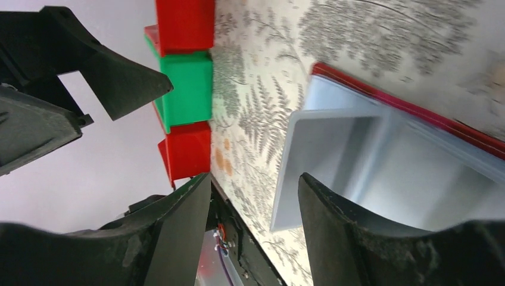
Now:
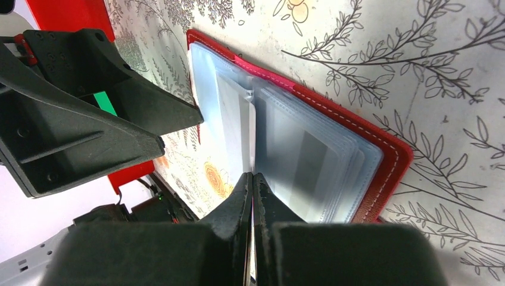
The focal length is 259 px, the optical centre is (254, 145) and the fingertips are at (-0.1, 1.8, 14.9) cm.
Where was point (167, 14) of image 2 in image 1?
[298, 44]
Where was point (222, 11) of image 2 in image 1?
[382, 62]
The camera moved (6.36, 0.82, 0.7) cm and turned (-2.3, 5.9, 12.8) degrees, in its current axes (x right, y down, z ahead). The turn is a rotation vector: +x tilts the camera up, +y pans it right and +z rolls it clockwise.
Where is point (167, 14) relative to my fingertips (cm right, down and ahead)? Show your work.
Same point in image 1: (298, 44)
Lens distortion: small
Corrected for the turn = (298, 44) rotated by (2.3, -5.9, -12.8) degrees = (247, 28)
Shift in x = 247 - 167 = 80 px
Pixels from centre = 247 - 254 = -7 px
Depth = (focal length * move right - pixels from centre * move ahead) / shift = (259 * 6.36 - (-7) * 0.7) / 80 = (1647.24 - (-4.9)) / 80 = 1652.14 / 80 = 20.7 cm
Right of the camera ≈ -7.1 cm
Down from the camera ≈ -10.7 cm
From the fingertips = (right, down, depth) - fingertips = (-7.1, -10.7, 20.7) - (-0.1, 1.8, 14.9) = (-7.0, -12.5, 5.8) cm
Between the fingers? no
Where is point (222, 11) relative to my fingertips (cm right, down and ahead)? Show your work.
Same point in image 1: (382, 62)
Lens distortion: small
Corrected for the turn = (382, 62) rotated by (2.3, -5.9, -12.8) degrees = (330, 31)
Shift in x = 330 - 222 = 108 px
Pixels from centre = 330 - 254 = 76 px
Depth = (focal length * move right - pixels from centre * move ahead) / shift = (259 * 6.36 - 76 * 0.7) / 108 = (1647.24 - 53.2) / 108 = 1594.04 / 108 = 14.8 cm
Right of the camera ≈ -1.9 cm
Down from the camera ≈ -7.8 cm
From the fingertips = (right, down, depth) - fingertips = (-1.9, -7.8, 14.8) - (-0.1, 1.8, 14.9) = (-1.8, -9.6, -0.1) cm
Between the fingers? no
